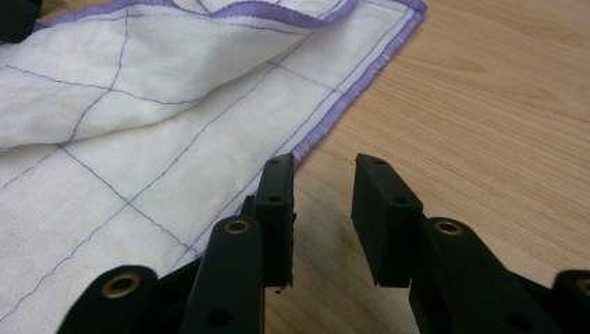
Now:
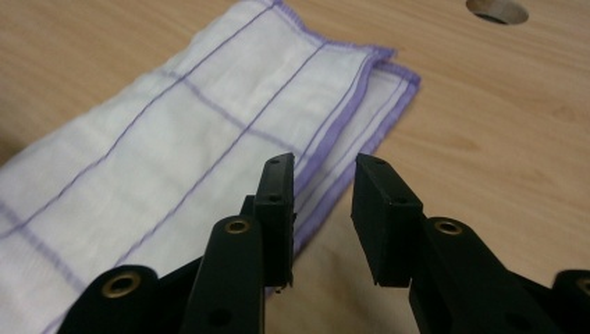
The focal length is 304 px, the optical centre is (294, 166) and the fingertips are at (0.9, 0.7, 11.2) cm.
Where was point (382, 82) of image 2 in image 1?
[387, 10]
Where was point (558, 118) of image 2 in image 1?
[565, 44]
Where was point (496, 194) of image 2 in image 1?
[500, 109]
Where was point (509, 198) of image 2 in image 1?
[513, 112]
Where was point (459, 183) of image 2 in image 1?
[464, 99]
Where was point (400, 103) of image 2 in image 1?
[406, 28]
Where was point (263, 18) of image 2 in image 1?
out of view
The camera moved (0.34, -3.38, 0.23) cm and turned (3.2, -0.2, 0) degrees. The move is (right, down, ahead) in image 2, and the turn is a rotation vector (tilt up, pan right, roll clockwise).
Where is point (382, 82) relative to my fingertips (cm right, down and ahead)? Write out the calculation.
Same point in image 1: (387, 10)
Lens distortion: small
With the camera's turn undone = (387, 10) rotated by (-3.2, 0.2, 0) degrees = (386, 31)
Shift in y = 31 - 82 = -51 px
Pixels from centre = 31 - 166 = -135 px
Depth = (focal length * move down - pixels from centre * move ahead) / shift = (304 * (-3.38) - (-135) * 0.23) / (-51) = (-1027.52 - (-31.05)) / (-51) = -996.47 / (-51) = 19.5 cm
Right of the camera = (x - centre x) * depth / focal length = (382 - 294) * 19.5 / 304 = 5.6 cm
Down from the camera = (y - centre y) * depth / focal length = (82 - 166) * 19.5 / 304 = -5.4 cm
Offset = (right, down, depth) - fingertips = (5.6, -5.4, 19.5) - (0.9, 0.7, 11.2) = (4.7, -6.1, 8.3) cm
Between the fingers? no
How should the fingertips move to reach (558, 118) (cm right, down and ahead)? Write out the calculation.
Same point in image 1: (565, 44)
Lens distortion: small
With the camera's turn undone = (565, 44) rotated by (-3.2, 0.2, 0) degrees = (561, 63)
Shift in y = 63 - 118 = -55 px
Pixels from centre = 63 - 166 = -103 px
Depth = (focal length * move down - pixels from centre * move ahead) / shift = (304 * (-3.38) - (-103) * 0.23) / (-55) = (-1027.52 - (-23.69)) / (-55) = -1003.83 / (-55) = 18.3 cm
Right of the camera ~ 16.1 cm
Down from the camera ~ -2.9 cm
Offset = (right, down, depth) - fingertips = (16.1, -2.9, 18.3) - (0.9, 0.7, 11.2) = (15.2, -3.6, 7.1) cm
Between the fingers? no
